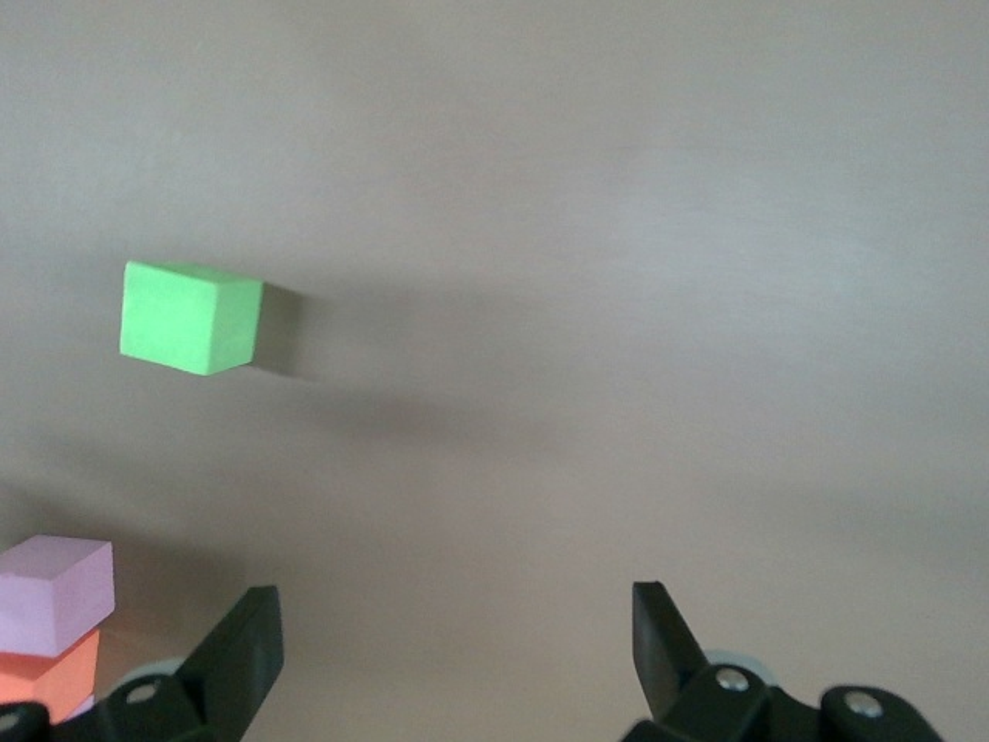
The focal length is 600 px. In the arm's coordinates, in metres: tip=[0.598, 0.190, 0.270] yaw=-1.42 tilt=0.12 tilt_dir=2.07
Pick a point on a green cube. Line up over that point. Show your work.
Green cube: pixel (190, 316)
Going straight down, the gripper lands at: (521, 399)
Gap right in the picture ≈ -0.197 m
Gap up in the picture ≈ 0.064 m
Picture right, in the arm's axes = (cos(yaw), sin(yaw)) = (cos(-1.42), sin(-1.42)) = (0.150, -0.989)
Picture up, in the arm's axes = (-sin(yaw), cos(yaw)) = (0.989, 0.150)
Move = gap right × picture right + gap up × picture up = -0.197 × (0.150, -0.989) + 0.064 × (0.989, 0.150) = (0.034, 0.204) m
Goal = tip + move = (0.598, 0.190) + (0.034, 0.204) = (0.632, 0.394) m
Length of the move = √(0.034² + 0.204²) = 0.207 m
Lined up before moving (within 0.02 m)? 0.207 ≥ 0.02, so no
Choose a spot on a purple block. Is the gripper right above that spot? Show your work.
Purple block: pixel (56, 580)
Going straight down, the gripper lands at: (521, 399)
Gap right in the picture ≈ -0.321 m
Gap up in the picture ≈ -0.120 m
Picture right, in the arm's axes = (cos(yaw), sin(yaw)) = (cos(-1.42), sin(-1.42)) = (0.150, -0.989)
Picture up, in the arm's axes = (-sin(yaw), cos(yaw)) = (0.989, 0.150)
Move = gap right × picture right + gap up × picture up = -0.321 × (0.150, -0.989) + (-0.120) × (0.989, 0.150) = (-0.167, 0.299) m
Goal = tip + move = (0.598, 0.190) + (-0.167, 0.299) = (0.431, 0.489) m
Length of the move = √((-0.167)² + 0.299²) = 0.342 m
Lined up (within 0.02 m)? 0.342 ≥ 0.02, so no
